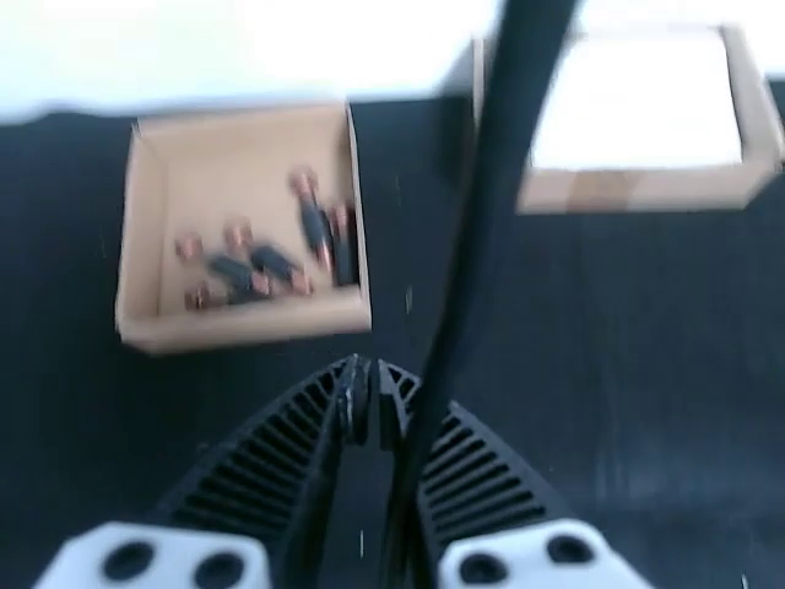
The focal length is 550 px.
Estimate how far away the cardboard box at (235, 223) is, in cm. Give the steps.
Real size ≈ 16.8 cm
Endpoints: (225, 115), (246, 342)
Apparent size = √((246 - 225)² + (342 - 115)²) = 228 px
Depth = focal length × real size / apparent size = 550 × 16.8 / 228 = 40.5 cm
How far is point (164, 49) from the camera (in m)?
0.40
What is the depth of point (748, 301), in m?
0.36
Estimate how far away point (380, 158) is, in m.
0.43
